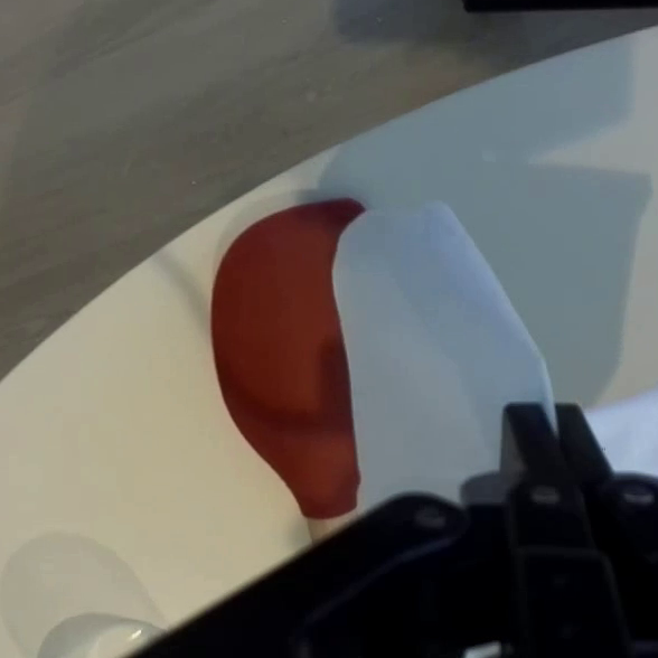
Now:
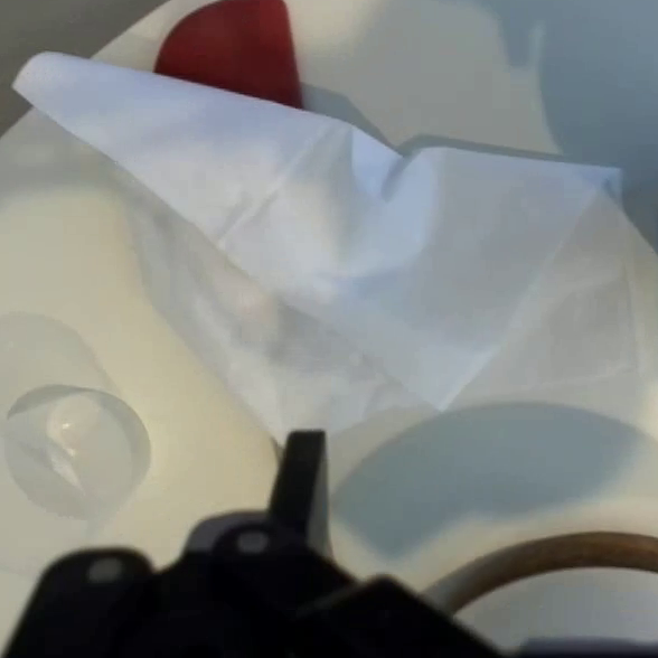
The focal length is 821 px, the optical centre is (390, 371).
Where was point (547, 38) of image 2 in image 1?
out of view
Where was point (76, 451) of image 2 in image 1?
out of view
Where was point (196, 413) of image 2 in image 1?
hidden
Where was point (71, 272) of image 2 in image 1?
[115, 493]
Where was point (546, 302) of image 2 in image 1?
out of view
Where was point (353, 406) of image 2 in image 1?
hidden
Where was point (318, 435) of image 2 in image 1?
on the gripper
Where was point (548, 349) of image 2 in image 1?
out of view
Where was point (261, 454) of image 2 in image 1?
out of view
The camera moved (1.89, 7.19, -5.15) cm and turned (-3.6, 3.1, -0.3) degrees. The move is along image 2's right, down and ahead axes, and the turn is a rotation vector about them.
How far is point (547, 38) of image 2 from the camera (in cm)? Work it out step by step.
Same point in image 1: out of view, so can't triangulate
Estimated depth ≈ 31.2 cm
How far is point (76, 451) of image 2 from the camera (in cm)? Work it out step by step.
Same point in image 1: out of view, so can't triangulate
Estimated depth ≈ 39.9 cm
